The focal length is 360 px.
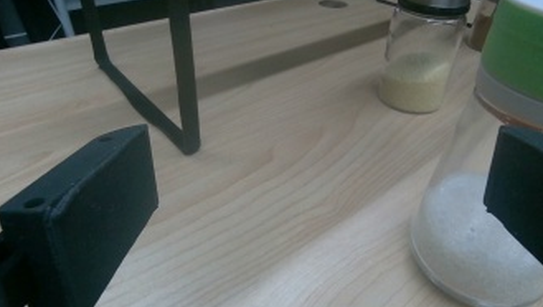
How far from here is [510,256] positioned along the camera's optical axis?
0.14 meters

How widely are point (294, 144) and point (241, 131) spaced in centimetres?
4.4

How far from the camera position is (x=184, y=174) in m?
0.24

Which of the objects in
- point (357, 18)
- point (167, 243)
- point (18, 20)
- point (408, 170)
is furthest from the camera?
point (18, 20)

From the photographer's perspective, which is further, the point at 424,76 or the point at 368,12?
the point at 368,12

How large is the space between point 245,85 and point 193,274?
19.8cm

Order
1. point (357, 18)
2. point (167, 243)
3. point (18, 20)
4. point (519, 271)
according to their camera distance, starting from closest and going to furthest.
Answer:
point (519, 271)
point (167, 243)
point (357, 18)
point (18, 20)

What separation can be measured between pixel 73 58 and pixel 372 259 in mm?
359

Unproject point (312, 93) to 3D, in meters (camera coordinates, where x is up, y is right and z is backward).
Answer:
(0.057, 0.039, -0.333)

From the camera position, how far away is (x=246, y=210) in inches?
8.76

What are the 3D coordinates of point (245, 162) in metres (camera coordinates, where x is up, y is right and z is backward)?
(-0.006, -0.018, -0.256)

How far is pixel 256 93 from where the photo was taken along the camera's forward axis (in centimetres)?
33.0

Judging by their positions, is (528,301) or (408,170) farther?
(408,170)

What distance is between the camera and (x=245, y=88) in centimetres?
33.6

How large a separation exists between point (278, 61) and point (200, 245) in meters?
0.23

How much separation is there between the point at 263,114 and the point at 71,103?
170 mm

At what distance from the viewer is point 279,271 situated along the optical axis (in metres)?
0.19

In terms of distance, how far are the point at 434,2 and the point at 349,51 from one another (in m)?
0.18

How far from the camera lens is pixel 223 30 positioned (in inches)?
17.61

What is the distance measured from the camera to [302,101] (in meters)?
0.32

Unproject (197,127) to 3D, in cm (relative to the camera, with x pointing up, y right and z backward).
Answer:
(1.8, -5.1, -25.1)

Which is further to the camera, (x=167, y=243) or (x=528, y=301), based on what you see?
(x=167, y=243)

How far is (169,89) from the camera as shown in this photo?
0.28 m
